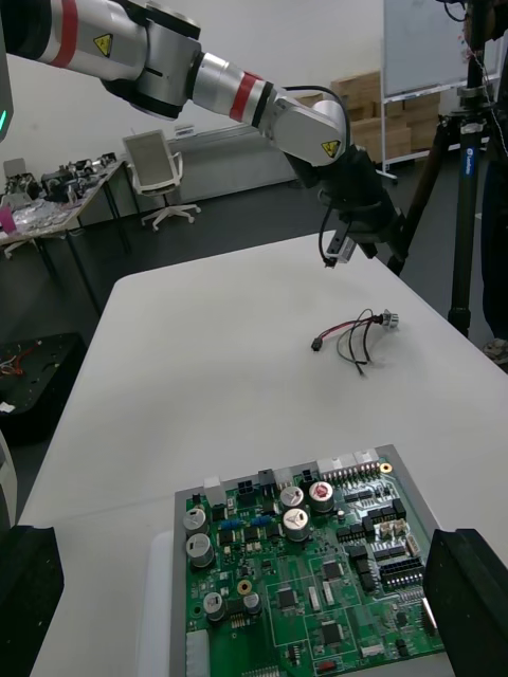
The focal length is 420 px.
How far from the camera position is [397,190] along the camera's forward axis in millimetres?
4029

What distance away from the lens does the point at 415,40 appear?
3.899 metres

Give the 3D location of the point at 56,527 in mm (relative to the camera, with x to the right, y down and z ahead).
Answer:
(-243, 238, 523)

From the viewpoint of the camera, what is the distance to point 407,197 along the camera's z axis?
3.819m

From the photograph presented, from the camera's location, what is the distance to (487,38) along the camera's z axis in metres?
0.854

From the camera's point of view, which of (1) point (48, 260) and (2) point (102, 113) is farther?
(2) point (102, 113)

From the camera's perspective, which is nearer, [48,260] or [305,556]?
[305,556]

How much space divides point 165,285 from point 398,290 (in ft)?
2.047

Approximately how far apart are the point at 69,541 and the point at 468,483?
47.6 cm

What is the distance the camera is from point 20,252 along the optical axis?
4.769 metres

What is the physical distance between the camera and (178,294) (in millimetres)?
1094

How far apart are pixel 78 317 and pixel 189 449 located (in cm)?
260.7

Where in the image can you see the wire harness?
(354, 331)

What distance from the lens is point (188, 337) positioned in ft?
2.902

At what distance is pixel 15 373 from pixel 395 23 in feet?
14.383

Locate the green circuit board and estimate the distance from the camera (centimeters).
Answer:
(318, 571), 27.7 centimeters

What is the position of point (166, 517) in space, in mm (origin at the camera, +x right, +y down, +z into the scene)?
(-99, 218, 506)

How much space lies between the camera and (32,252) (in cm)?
469.1
